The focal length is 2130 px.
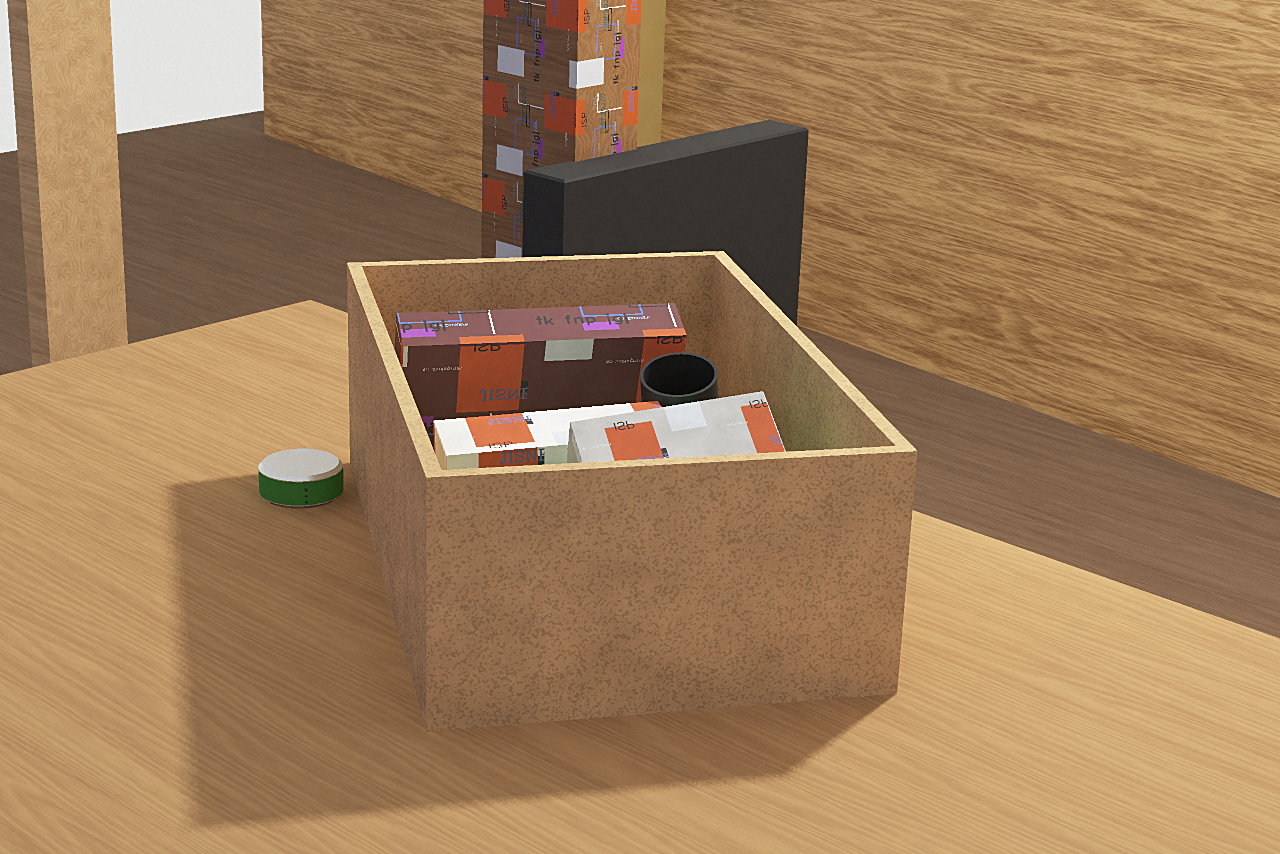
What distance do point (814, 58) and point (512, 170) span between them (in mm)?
1822

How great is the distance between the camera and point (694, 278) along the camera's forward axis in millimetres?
2265

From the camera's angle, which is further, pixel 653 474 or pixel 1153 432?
pixel 1153 432

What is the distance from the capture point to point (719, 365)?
226.2 cm

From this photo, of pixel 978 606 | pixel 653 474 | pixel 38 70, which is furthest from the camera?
pixel 38 70

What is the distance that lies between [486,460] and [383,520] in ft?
0.52

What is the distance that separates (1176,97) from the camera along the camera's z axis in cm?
429.2

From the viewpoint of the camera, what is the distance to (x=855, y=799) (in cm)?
163.8

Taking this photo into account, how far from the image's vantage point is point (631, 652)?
173.4 cm

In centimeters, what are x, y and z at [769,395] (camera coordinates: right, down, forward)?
(12.7, -3.1, 208.6)

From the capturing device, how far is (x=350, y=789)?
5.337 feet

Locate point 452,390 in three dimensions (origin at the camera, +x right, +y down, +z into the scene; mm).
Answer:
(-182, -35, 2073)

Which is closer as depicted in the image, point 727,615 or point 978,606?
point 727,615

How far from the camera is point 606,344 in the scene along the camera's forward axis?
2.08 meters

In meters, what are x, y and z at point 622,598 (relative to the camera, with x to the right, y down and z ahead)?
(-0.014, 0.138, 1.715)

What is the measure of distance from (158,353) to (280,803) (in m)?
1.09

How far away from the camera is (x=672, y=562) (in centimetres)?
171.4

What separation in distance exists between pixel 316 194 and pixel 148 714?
4728mm

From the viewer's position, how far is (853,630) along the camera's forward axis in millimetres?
1775

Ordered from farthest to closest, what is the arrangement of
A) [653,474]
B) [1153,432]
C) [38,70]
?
1. [1153,432]
2. [38,70]
3. [653,474]

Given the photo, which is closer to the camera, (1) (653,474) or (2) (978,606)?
(1) (653,474)

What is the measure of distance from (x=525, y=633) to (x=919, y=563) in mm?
510

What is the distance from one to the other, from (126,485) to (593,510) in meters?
0.70
